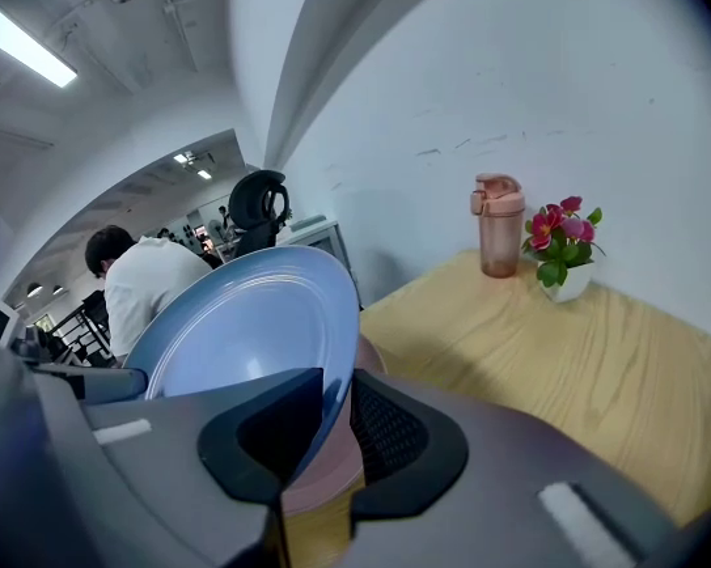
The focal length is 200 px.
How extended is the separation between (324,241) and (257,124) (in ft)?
4.351

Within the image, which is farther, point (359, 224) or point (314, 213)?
point (314, 213)

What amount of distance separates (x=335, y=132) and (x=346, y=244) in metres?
0.649

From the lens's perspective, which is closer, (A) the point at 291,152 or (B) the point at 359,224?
(B) the point at 359,224

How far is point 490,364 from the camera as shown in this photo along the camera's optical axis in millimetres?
206

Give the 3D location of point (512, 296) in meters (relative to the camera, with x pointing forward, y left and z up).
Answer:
(0.280, -0.259, -0.023)

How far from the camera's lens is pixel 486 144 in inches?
11.69

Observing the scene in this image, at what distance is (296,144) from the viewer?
3.862 ft

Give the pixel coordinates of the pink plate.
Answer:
(318, 480)

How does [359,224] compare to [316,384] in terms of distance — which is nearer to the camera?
[316,384]

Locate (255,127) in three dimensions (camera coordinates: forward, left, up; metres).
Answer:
(1.431, 0.940, 1.513)

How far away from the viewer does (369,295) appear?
126.6cm

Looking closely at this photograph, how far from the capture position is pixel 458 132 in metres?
0.330

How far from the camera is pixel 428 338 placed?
10.72 inches

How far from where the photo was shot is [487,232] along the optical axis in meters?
0.302

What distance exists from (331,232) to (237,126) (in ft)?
7.205

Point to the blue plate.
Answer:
(253, 326)

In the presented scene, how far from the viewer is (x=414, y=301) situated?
1.150ft

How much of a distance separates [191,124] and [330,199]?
237.7 centimetres
